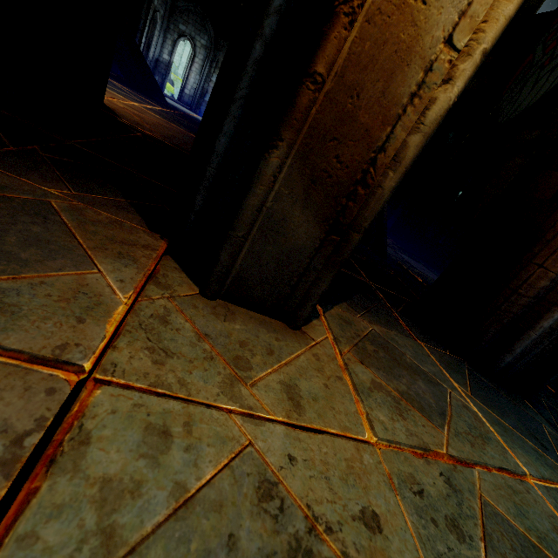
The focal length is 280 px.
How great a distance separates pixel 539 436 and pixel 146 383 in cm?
269

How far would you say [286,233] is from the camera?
136 cm

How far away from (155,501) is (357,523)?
1.94ft

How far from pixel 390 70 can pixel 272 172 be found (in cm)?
59

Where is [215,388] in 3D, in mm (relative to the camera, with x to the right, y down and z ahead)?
(-229, 396, 1010)

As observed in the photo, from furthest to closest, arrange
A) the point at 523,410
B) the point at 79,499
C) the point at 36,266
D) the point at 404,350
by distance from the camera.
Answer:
the point at 523,410 > the point at 404,350 > the point at 36,266 > the point at 79,499

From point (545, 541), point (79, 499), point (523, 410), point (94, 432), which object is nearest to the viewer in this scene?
point (79, 499)

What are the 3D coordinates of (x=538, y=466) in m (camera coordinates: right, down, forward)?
(1.53, 1.11, 1.65)

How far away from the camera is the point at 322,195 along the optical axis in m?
1.29

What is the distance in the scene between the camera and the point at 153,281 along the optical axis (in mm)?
1354

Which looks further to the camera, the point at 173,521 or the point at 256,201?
the point at 256,201

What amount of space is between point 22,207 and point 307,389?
5.13 feet

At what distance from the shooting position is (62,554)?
52 cm

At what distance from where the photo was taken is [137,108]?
18.8 ft

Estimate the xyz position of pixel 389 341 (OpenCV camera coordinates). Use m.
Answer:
(0.84, 0.48, 2.13)

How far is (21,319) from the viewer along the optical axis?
0.85 meters

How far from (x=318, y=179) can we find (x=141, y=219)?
123 centimetres

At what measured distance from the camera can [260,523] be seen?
71cm

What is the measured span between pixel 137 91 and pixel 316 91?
11.0 m

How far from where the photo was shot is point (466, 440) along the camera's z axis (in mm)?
1504

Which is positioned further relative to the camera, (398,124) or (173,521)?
(398,124)

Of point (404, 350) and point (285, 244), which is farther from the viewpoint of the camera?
point (404, 350)

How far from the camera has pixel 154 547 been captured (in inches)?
22.9
